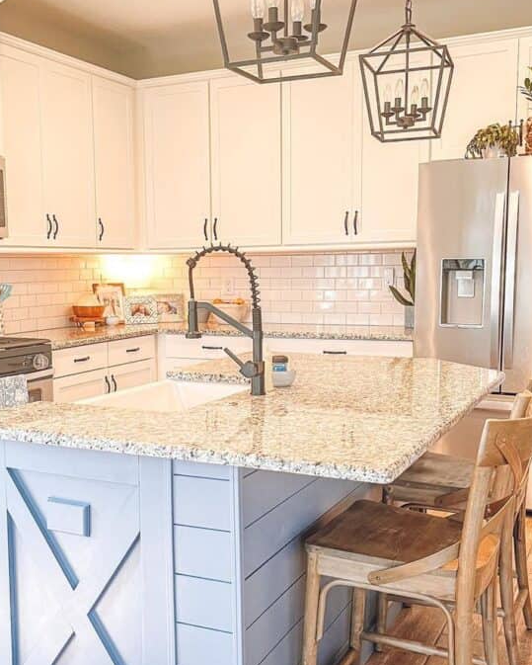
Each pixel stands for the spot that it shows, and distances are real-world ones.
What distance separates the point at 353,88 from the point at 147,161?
1.46 meters

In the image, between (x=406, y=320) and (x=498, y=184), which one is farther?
(x=406, y=320)

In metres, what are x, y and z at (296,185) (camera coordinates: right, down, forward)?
(0.18, -0.90, 4.96)

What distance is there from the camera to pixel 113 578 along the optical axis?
1924mm

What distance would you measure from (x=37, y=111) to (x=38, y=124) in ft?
0.23

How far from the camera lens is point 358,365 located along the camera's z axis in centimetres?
317

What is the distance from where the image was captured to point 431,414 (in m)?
2.17

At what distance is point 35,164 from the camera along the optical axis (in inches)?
178

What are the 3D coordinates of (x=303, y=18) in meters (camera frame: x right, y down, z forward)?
(0.08, -0.65, 1.68)

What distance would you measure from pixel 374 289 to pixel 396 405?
115 inches

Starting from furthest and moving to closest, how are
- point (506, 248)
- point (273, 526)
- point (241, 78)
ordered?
point (241, 78) → point (506, 248) → point (273, 526)

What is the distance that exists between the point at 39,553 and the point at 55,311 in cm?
327

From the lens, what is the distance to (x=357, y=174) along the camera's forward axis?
4799 mm

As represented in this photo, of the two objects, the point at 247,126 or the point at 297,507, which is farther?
the point at 247,126

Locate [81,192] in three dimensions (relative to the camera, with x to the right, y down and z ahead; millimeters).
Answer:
(-1134, -860, 4869)

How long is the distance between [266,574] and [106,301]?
3.65 metres

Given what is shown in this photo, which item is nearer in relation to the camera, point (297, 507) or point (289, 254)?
point (297, 507)

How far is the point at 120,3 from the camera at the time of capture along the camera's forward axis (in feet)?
15.4

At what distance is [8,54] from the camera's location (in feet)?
14.0

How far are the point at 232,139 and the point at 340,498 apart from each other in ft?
10.5

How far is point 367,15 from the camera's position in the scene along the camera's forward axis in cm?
506

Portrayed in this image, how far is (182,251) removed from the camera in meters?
5.34

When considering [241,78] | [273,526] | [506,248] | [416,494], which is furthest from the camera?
[241,78]
